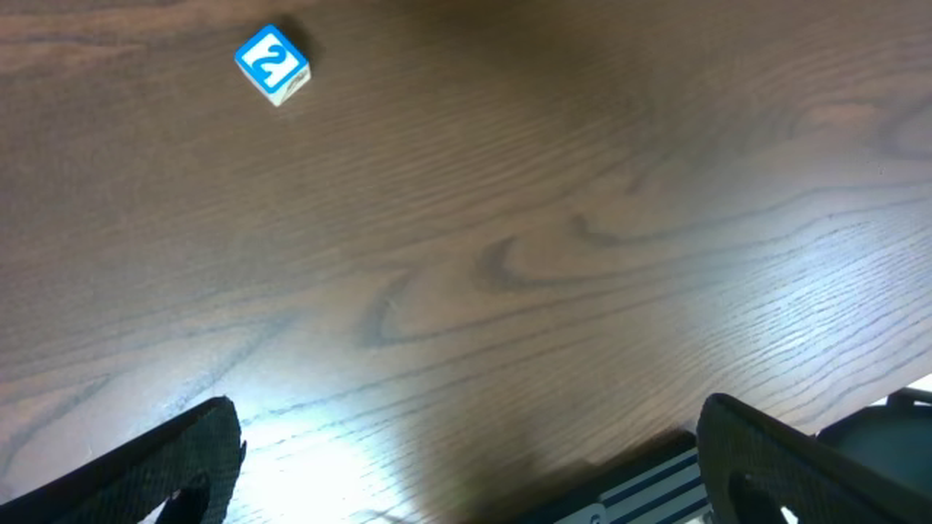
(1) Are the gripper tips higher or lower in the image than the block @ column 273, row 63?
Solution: In the image, the gripper tips appear lower than the block @ column 273, row 63.
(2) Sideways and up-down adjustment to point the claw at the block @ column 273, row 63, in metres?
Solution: 0.109 m to the left and 0.062 m up in the gripper's frame.
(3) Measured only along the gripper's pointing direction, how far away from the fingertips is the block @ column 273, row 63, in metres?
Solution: 0.217 m more.
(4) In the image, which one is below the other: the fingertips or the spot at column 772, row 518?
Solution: In the image, the spot at column 772, row 518 is below the fingertips.
